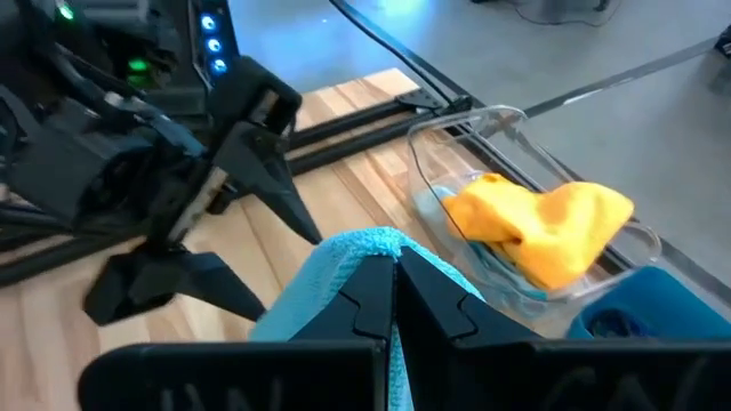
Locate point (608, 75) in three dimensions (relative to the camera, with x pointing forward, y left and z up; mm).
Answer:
(2389, -1586, 825)

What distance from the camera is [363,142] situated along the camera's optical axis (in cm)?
57.6

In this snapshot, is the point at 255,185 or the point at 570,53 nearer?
the point at 255,185

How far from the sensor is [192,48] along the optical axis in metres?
0.402

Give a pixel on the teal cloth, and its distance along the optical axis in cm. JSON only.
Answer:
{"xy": [360, 248], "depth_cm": 10.0}

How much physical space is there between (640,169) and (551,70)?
0.929 metres

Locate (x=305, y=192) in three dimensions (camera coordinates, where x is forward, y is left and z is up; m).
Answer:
(0.521, 0.082, 0.015)

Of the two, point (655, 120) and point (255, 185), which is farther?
point (655, 120)

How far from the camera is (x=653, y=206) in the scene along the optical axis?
1.671 metres

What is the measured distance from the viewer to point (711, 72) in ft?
7.959

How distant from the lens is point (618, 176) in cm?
179.2

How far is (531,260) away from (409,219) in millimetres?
183

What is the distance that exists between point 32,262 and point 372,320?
521 mm

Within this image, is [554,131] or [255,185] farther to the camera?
[554,131]

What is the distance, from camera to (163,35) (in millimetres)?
267

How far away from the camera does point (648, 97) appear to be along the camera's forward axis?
2.235 meters

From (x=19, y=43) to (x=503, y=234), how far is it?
0.365 metres

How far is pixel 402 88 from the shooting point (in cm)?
69.8

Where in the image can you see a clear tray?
(450, 144)
